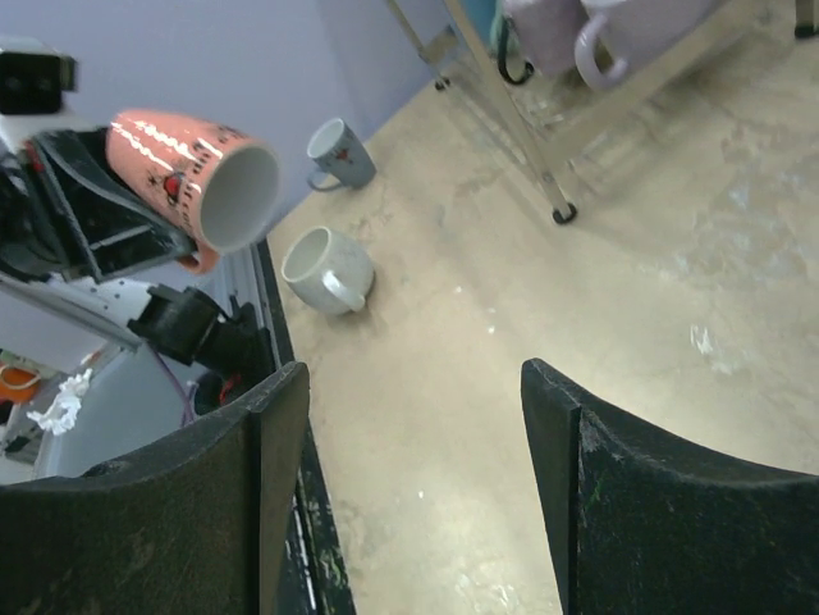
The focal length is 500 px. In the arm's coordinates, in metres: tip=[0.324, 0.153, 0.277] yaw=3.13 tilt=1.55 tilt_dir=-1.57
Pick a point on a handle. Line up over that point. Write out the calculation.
Handle: pixel (342, 294)
Where the gripper would land: (648, 543)
Error right in the image ≈ -0.233 m
Error up in the image ≈ 0.271 m
Image right, in the arm's axes = (cos(yaw), sin(yaw)) = (cos(3.13), sin(3.13)) = (-1.000, 0.012)
Image up, in the arm's axes = (-sin(yaw), cos(yaw)) = (-0.012, -1.000)
Move = error right × image right + error up × image up = -0.233 × (-1.000, 0.012) + 0.271 × (-0.012, -1.000) = (0.230, -0.274) m
Target = tip + move = (0.324, 0.153) + (0.230, -0.274) = (0.554, -0.121) m
Length of the move = √(0.230² + (-0.274)²) = 0.358 m
Lined up before the move (within 0.02 m)? 0.358 ≥ 0.02, so no
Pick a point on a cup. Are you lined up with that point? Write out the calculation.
Cup: pixel (209, 176)
Where the gripper would land: (648, 543)
Error right in the image ≈ -0.114 m
Error up in the image ≈ 0.144 m
Image right, in the arm's axes = (cos(yaw), sin(yaw)) = (cos(3.13), sin(3.13)) = (-1.000, 0.012)
Image up, in the arm's axes = (-sin(yaw), cos(yaw)) = (-0.012, -1.000)
Move = error right × image right + error up × image up = -0.114 × (-1.000, 0.012) + 0.144 × (-0.012, -1.000) = (0.112, -0.145) m
Target = tip + move = (0.324, 0.153) + (0.112, -0.145) = (0.436, 0.008) m
Length of the move = √(0.112² + (-0.145)²) = 0.183 m
Lined up (within 0.02 m)? 0.183 ≥ 0.02, so no
